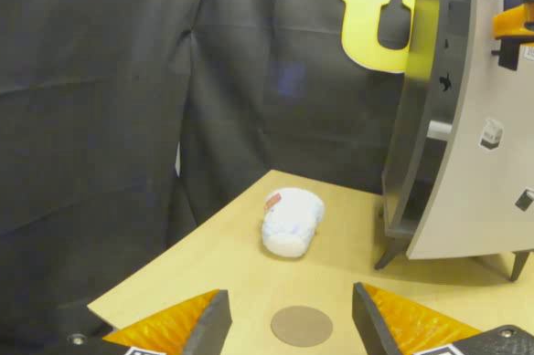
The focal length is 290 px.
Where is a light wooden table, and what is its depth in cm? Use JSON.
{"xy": [248, 260], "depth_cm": 55.7}
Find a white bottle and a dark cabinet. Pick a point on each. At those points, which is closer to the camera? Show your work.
White bottle: pixel (293, 222), depth: about 59.0 cm
Dark cabinet: pixel (430, 86), depth: about 42.3 cm
Compare the depths: 42.3 < 59.0
Closer: dark cabinet
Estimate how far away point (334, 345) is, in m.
0.353
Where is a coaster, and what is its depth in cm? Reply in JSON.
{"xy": [303, 326], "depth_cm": 39.4}
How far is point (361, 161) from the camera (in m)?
0.967
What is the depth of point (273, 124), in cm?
100.0
